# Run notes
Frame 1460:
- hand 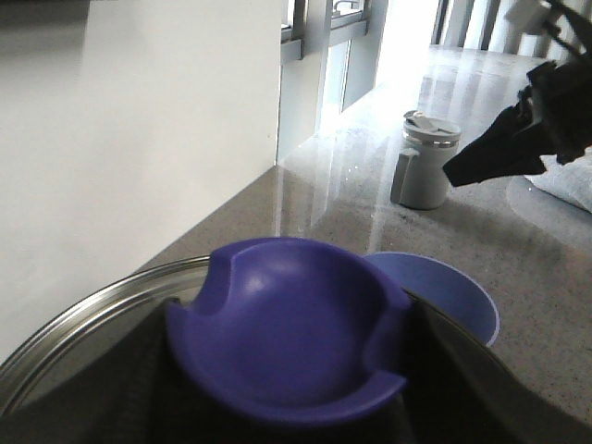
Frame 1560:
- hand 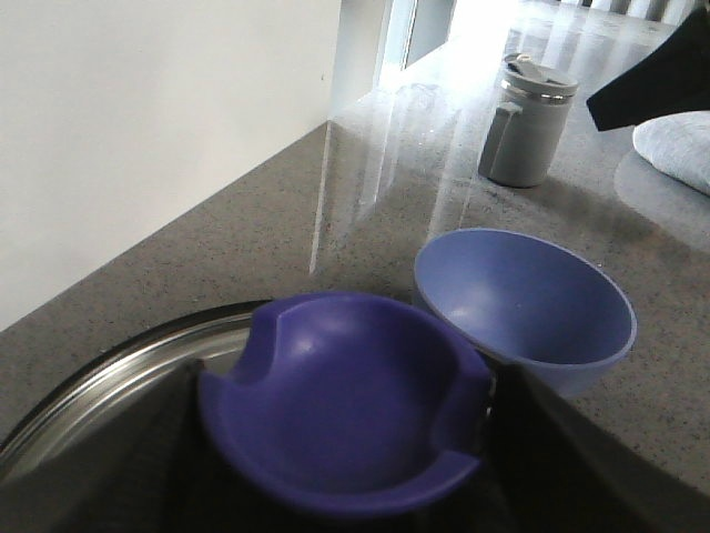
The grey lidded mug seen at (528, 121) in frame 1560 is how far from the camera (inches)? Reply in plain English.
It's 24.1 inches away.

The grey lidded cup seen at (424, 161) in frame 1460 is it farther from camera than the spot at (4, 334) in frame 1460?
yes

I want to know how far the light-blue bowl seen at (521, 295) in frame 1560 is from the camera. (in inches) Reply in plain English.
Close to 17.4 inches.

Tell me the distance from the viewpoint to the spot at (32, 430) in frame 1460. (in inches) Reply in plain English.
2.4 inches, roughly.

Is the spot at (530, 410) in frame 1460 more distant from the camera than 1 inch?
yes

